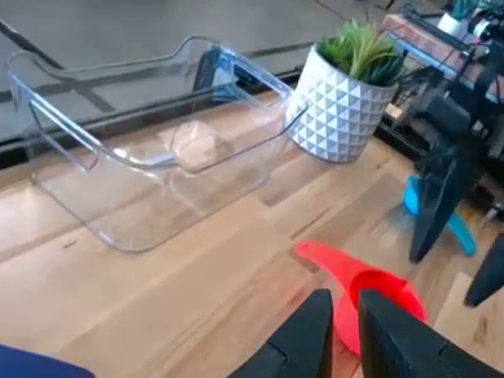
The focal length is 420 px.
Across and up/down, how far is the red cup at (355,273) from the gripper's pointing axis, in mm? 30 millimetres right and 111 millimetres down
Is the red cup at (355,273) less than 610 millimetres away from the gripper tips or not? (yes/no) yes
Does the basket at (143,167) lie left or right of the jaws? left
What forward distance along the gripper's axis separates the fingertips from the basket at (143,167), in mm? approx. 204 millimetres
